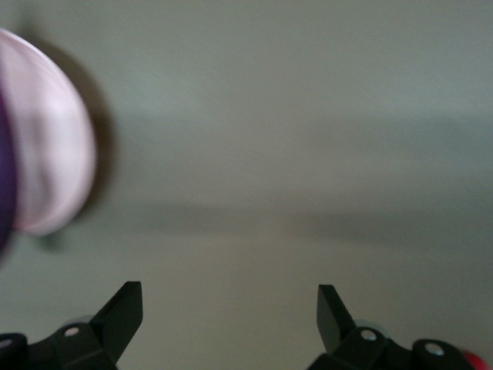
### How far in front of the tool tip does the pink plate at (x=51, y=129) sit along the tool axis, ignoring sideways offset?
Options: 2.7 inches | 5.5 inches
5.5 inches

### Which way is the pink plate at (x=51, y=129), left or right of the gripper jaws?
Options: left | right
left

